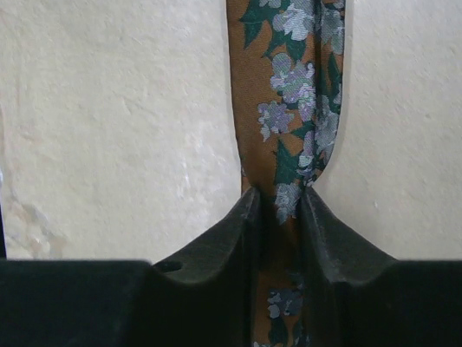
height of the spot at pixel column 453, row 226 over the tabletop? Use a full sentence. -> Measured up from the tabletop, the spot at pixel column 453, row 226 is at 0.0 cm.
